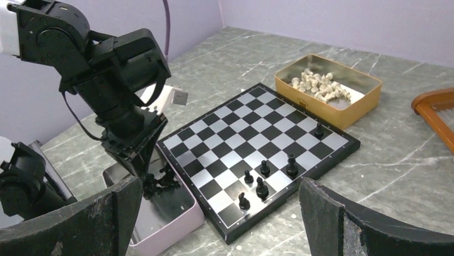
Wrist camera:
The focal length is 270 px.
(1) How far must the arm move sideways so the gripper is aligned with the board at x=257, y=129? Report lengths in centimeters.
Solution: Should be 5.8 cm to the right.
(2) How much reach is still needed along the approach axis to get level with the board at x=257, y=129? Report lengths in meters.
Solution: Roughly 0.298 m.
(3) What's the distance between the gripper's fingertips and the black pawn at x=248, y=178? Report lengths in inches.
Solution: 12.1 in.
